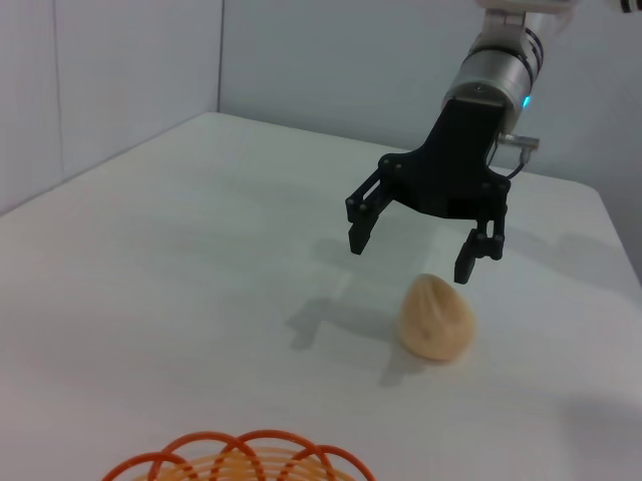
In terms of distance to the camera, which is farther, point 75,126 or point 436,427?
point 75,126

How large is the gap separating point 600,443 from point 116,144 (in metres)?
0.578

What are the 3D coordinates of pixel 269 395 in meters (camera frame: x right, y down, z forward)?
(-0.029, 0.098, 0.392)

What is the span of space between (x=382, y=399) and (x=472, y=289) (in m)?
0.193

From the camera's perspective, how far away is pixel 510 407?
0.416m

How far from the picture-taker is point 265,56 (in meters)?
0.909

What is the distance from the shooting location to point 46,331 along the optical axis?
0.418 metres

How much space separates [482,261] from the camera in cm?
61.0

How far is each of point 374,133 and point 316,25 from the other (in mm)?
176

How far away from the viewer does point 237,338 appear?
44.1cm

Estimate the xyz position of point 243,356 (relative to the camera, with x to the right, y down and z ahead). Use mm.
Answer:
(-49, 79, 423)

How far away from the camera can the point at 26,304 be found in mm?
442

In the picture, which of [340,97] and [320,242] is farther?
[340,97]

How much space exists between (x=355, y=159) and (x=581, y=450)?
0.527 m

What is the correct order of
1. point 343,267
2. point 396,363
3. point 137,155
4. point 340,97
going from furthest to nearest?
point 340,97
point 137,155
point 343,267
point 396,363

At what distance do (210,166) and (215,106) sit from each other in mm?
249

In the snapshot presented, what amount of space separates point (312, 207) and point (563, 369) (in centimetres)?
31.0

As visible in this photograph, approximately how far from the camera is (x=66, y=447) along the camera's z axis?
1.092 feet

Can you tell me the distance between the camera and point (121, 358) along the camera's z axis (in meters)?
0.404

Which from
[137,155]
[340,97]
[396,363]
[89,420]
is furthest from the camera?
[340,97]

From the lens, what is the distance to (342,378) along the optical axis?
417 millimetres

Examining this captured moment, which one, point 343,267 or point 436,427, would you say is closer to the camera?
point 436,427

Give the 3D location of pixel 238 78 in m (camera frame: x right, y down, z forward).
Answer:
(-0.116, -0.251, 0.935)
